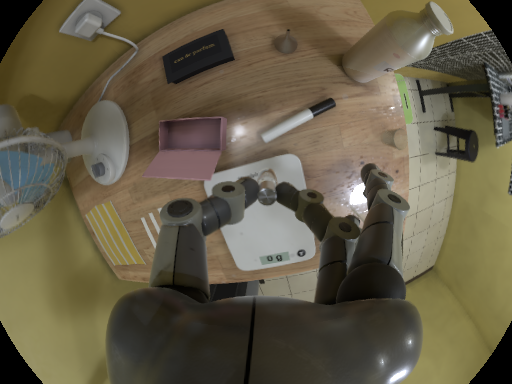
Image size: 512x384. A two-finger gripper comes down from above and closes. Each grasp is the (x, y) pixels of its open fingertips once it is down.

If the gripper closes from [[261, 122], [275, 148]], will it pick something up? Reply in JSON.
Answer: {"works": false, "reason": "off_balance"}

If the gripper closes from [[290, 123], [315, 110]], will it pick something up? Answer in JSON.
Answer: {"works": false, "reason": "too_narrow"}

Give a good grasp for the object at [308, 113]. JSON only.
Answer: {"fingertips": [[292, 108], [304, 129]]}

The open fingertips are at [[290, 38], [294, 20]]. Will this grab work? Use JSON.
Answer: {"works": false, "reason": "finger_hits_object"}

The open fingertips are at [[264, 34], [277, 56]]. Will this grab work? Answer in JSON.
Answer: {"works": false, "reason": "misses"}

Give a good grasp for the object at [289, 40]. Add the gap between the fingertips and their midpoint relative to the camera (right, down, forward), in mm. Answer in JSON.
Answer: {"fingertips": [[285, 26], [289, 56]], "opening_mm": 65, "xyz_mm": [51, -246, 201]}

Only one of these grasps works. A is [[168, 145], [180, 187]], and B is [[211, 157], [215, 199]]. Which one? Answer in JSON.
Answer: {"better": "A", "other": "off_balance"}

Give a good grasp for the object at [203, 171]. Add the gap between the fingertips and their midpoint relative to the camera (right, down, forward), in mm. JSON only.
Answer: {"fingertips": [[180, 144], [185, 184]], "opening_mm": 63, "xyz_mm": [-112, -41, 245]}

